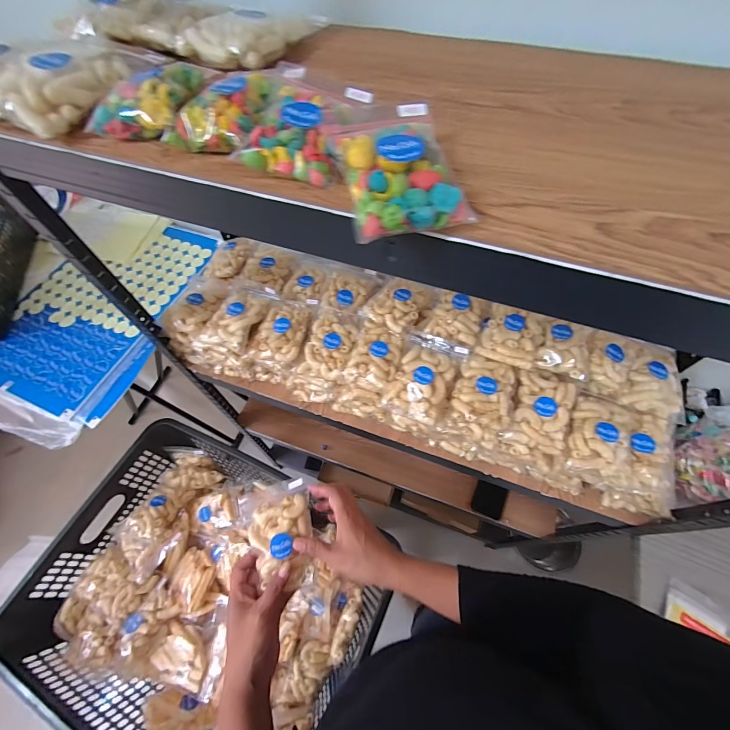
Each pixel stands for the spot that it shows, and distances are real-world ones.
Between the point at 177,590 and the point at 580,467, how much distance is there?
2.388 feet

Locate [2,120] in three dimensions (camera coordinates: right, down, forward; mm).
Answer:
(-292, -197, 279)

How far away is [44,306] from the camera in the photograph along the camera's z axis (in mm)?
761

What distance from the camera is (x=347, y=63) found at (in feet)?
1.132

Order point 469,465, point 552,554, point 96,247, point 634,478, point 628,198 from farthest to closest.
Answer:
1. point 552,554
2. point 96,247
3. point 469,465
4. point 634,478
5. point 628,198

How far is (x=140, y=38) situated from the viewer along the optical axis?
33.5 cm

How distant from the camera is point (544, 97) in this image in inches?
11.95

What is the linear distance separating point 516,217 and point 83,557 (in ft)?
2.922

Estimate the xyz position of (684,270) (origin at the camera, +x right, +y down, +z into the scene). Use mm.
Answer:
(186, -55, 202)

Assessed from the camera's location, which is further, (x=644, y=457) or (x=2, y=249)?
(x=2, y=249)

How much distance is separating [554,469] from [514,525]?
0.448 meters

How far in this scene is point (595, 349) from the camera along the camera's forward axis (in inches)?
20.27

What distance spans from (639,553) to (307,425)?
77.0 cm

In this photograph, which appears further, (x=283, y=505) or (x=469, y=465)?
(x=469, y=465)

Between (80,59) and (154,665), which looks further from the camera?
(154,665)

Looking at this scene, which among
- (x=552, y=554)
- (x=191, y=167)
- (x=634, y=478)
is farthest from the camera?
(x=552, y=554)

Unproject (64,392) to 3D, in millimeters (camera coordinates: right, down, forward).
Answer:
(-557, 51, 644)

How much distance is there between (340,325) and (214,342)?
0.706ft

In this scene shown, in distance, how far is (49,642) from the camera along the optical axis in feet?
1.940

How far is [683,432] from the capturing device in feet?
2.062

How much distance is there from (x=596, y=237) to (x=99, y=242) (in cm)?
105.2

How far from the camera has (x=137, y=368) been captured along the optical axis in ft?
2.220

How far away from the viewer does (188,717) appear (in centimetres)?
55.9
